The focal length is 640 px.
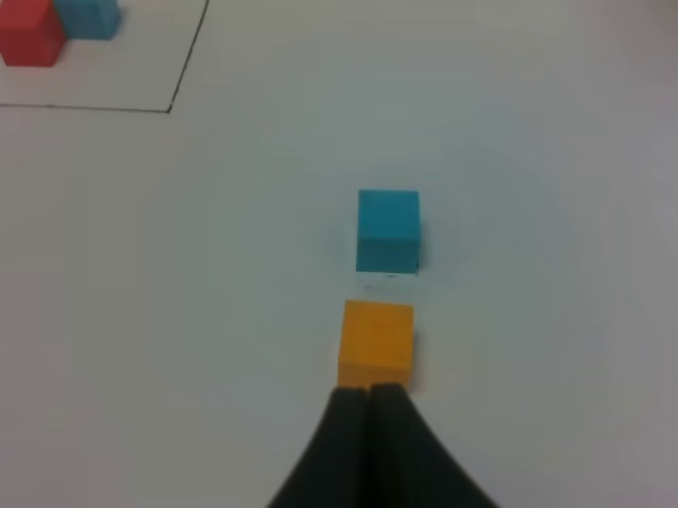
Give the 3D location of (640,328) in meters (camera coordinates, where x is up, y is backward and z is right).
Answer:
(-0.047, -0.414, 0.190)

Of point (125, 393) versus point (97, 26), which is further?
point (97, 26)

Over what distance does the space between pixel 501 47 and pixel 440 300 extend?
29.0cm

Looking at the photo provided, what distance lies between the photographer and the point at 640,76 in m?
0.572

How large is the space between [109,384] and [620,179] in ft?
1.275

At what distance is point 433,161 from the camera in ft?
1.635

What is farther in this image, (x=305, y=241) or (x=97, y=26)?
(x=97, y=26)

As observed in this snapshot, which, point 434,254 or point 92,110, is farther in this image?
point 92,110

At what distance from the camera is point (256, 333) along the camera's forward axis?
0.401 meters

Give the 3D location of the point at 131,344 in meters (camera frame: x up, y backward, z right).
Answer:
(-0.054, -0.392, -0.127)

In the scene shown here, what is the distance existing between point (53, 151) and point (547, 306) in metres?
0.373

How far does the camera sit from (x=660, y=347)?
40.5cm

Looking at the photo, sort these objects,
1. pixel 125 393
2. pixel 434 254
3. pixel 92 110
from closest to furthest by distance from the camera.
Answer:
pixel 125 393, pixel 434 254, pixel 92 110

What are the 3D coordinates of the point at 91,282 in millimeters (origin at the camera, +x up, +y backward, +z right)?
(-17, -418, -161)

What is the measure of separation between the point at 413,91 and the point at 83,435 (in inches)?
14.43

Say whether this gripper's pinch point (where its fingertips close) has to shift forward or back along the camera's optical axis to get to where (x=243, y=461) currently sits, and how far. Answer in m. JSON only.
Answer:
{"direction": "forward", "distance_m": 0.231}

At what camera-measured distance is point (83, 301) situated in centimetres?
40.9

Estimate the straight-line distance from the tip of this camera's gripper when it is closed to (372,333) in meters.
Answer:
0.244

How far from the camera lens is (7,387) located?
372 millimetres

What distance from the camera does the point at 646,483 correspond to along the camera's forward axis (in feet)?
1.159

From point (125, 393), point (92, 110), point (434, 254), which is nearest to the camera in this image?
point (125, 393)

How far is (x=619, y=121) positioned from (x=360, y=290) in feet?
0.909

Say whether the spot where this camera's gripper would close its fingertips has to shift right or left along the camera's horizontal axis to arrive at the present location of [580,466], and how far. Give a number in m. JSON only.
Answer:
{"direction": "right", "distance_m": 0.128}

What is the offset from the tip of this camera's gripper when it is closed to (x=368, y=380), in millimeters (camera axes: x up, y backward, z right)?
(-42, -246, 13)

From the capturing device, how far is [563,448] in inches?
14.31

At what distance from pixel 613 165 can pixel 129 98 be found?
38.7 cm

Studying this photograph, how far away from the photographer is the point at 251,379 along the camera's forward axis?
0.382 m
